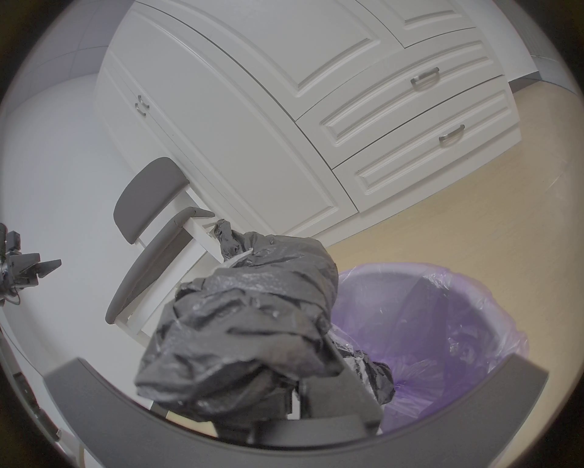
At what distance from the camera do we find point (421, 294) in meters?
0.108

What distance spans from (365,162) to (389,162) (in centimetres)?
7.6

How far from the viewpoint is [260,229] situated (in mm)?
686

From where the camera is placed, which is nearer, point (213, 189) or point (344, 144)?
point (344, 144)

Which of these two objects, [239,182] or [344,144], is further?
[239,182]

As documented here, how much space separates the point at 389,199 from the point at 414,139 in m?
0.211

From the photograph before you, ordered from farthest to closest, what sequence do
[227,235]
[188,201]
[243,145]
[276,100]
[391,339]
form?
[188,201] → [243,145] → [276,100] → [391,339] → [227,235]

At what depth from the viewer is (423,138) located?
0.332m

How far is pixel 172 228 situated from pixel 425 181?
0.703 meters

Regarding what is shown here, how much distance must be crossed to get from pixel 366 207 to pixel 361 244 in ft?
0.430

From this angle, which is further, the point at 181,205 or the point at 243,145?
the point at 181,205

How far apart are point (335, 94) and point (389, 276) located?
1.525 feet

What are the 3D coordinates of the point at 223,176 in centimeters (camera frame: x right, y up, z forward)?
(-26.8, 22.4, 56.4)

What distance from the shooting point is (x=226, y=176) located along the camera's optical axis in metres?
0.562

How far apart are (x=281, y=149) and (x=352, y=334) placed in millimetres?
503

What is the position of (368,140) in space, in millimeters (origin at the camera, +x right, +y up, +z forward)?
(222, 270, 387)

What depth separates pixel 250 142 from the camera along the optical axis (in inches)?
18.37

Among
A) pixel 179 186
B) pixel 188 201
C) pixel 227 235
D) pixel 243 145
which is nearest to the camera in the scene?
pixel 227 235

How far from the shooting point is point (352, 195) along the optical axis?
19.67 inches

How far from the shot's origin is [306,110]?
1.239 feet

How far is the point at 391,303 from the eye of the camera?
0.434 feet

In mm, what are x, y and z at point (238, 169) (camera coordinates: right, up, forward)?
(-197, 235, 536)

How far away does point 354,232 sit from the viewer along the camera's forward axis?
0.597m
